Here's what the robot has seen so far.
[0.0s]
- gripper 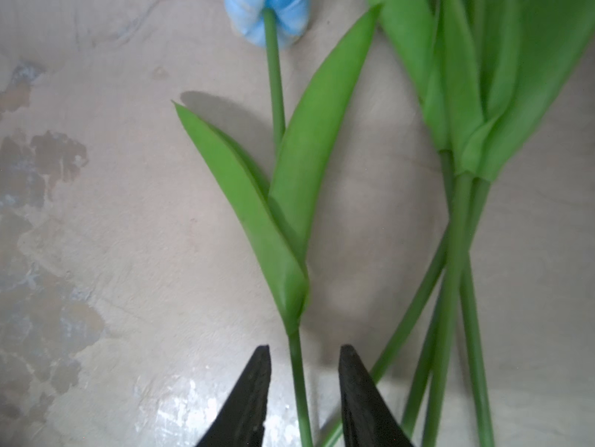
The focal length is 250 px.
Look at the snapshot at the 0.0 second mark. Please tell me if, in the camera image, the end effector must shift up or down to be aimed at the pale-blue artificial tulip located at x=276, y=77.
Up.
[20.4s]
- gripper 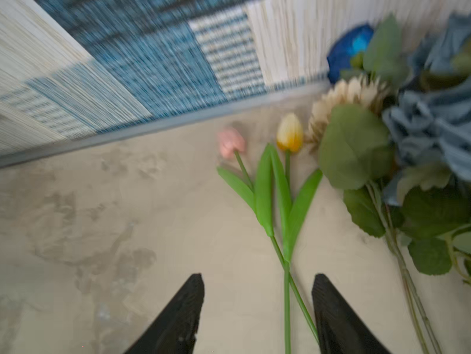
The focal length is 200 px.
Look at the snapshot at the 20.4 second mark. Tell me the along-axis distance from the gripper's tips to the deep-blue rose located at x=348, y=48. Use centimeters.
~20.6 centimetres.
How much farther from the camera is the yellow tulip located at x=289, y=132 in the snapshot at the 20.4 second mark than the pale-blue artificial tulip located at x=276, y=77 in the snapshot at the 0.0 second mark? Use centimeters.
12.2 centimetres.
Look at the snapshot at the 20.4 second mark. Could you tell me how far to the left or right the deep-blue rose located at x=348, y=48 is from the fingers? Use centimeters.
Right by 10.9 centimetres.
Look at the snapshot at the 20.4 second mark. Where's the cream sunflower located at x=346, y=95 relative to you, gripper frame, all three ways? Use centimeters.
Right by 8.4 centimetres, then up by 6.6 centimetres, then forward by 13.2 centimetres.
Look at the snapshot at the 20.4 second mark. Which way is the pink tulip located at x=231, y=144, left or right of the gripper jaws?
Left.
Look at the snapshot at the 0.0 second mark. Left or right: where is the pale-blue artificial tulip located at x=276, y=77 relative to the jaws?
Left.
